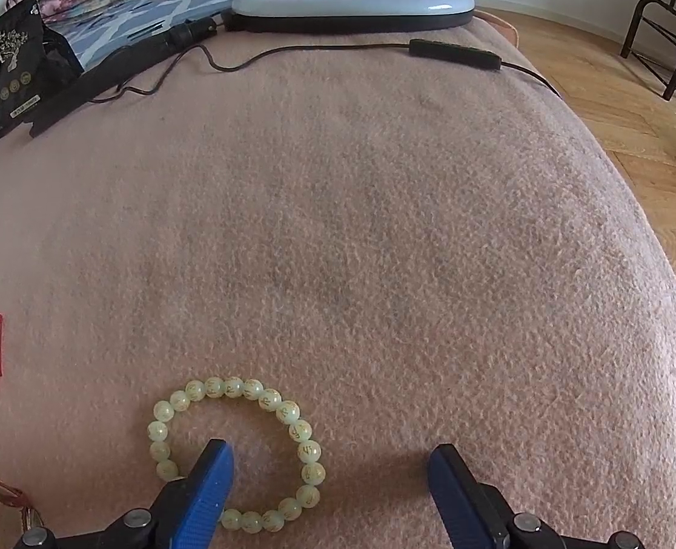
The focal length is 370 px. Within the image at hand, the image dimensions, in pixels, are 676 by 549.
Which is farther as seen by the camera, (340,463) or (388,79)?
(388,79)

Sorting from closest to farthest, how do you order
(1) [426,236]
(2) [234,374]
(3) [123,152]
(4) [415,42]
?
(2) [234,374] < (1) [426,236] < (3) [123,152] < (4) [415,42]

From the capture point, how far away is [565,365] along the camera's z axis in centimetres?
12.2

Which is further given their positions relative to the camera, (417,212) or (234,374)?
(417,212)

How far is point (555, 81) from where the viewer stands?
845 mm

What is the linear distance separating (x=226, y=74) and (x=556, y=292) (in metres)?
0.266

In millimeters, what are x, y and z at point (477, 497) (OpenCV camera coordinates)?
(34, 52, 73)

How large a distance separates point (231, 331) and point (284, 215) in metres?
0.058

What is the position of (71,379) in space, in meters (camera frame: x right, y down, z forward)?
(-0.122, 0.042, 0.133)

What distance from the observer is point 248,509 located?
0.104 metres

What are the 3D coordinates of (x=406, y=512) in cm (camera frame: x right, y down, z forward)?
(2.3, 7.6, 10.1)

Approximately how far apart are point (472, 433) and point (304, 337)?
70 millimetres

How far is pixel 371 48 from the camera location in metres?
0.257

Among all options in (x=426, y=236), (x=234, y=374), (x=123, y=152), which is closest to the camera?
(x=234, y=374)

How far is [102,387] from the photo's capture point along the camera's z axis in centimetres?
13.0

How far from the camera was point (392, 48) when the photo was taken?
0.255 m

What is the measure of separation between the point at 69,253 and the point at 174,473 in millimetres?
143

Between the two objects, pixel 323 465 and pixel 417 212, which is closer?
pixel 323 465

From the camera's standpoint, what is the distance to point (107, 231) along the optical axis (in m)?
0.176

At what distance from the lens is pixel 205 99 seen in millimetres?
236

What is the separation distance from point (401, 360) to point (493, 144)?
135 millimetres

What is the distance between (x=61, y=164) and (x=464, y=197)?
0.943ft

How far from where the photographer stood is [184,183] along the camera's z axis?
187 millimetres
